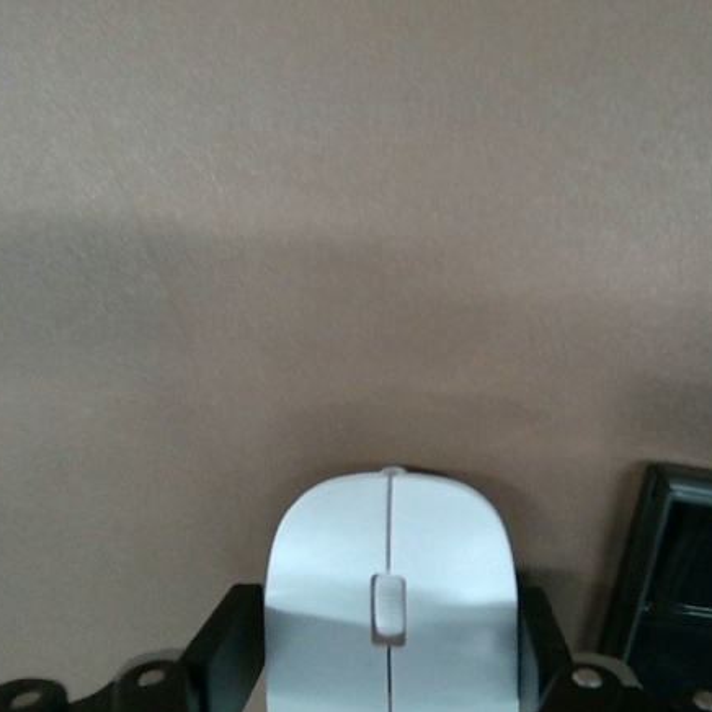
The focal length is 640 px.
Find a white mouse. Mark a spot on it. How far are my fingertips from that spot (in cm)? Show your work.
Where the fingertips would meet: pixel (386, 638), depth ≈ 16.4 cm
White mouse: pixel (391, 583), depth ≈ 13.3 cm
Ahead = object depth - fingertip depth = 13.3 - 16.4 = -3.1 cm
Right of the fingertips ≈ 0.3 cm
Down from the fingertips ≈ -2.3 cm
Distance = √(ahead² + right² + down²) = √((-3.1)² + 0.3² + (-2.3)²) = 3.9 cm
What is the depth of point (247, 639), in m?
0.142
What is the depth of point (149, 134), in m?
0.135
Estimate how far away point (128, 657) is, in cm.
16.2
